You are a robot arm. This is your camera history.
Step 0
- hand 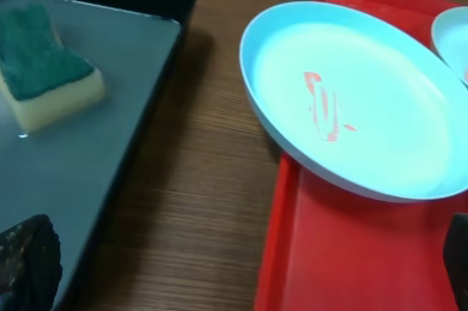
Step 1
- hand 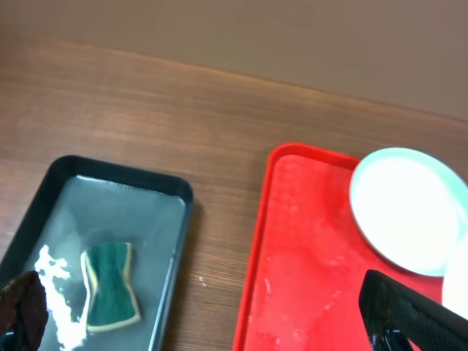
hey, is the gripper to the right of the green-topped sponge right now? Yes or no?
Yes.
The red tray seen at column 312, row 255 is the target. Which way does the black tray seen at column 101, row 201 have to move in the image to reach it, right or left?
Right.
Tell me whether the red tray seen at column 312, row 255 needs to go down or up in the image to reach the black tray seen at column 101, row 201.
Up.
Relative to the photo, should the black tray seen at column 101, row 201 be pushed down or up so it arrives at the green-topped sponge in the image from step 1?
Down.
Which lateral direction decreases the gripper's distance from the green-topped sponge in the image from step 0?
Left.
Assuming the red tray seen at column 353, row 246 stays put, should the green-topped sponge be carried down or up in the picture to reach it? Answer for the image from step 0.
Down.
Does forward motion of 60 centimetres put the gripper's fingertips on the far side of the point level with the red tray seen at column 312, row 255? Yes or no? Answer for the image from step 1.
Yes.
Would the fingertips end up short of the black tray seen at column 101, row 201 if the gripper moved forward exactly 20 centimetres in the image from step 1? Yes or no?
Yes.
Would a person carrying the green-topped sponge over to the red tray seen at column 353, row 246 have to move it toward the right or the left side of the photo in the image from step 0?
Right.
